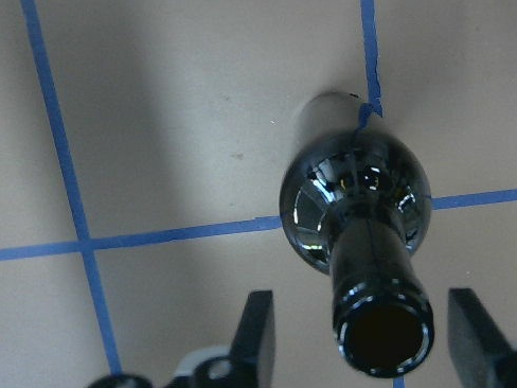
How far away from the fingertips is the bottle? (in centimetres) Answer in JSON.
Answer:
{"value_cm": 5}
